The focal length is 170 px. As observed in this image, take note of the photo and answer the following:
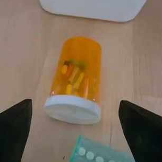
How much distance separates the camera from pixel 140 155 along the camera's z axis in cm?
8.7

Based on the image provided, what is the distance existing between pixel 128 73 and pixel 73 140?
89 mm

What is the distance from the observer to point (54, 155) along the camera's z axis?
0.467 ft

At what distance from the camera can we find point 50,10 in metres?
0.207

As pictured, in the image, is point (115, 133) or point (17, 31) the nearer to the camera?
point (115, 133)

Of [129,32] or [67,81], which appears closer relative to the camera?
[67,81]

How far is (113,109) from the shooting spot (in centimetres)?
16.5

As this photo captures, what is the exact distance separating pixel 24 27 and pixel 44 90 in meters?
0.086

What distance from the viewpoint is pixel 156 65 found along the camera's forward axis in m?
0.191

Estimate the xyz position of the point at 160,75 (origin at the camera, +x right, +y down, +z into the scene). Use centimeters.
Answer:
(8.0, -0.6, 18.6)

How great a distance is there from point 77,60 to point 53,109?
4.9 cm

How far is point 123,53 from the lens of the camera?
0.636 feet

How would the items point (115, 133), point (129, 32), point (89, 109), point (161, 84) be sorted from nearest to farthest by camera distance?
1. point (89, 109)
2. point (115, 133)
3. point (161, 84)
4. point (129, 32)

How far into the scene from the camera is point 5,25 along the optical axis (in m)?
0.197

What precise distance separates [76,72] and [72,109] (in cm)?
3.3

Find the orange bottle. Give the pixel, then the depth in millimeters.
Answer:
(76,77), 145 millimeters

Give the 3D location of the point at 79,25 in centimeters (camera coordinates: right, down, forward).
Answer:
(-0.2, -6.6, 20.6)

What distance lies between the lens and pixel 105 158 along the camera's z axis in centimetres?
13.9
